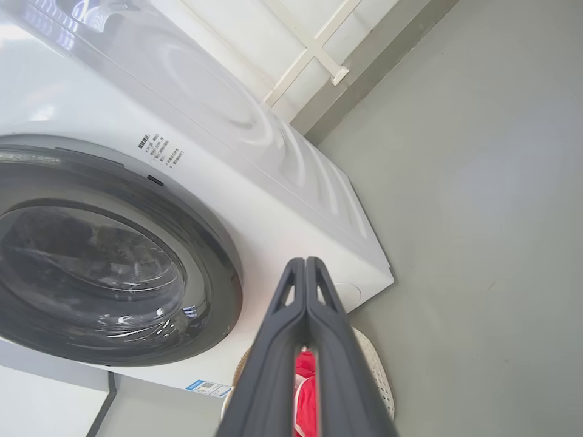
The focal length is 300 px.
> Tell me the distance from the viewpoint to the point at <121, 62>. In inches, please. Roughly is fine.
13
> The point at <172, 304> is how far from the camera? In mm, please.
514
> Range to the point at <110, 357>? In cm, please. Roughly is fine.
54
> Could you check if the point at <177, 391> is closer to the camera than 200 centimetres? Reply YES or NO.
YES.
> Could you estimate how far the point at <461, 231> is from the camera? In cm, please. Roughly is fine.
51
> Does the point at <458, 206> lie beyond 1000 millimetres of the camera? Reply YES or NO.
NO.
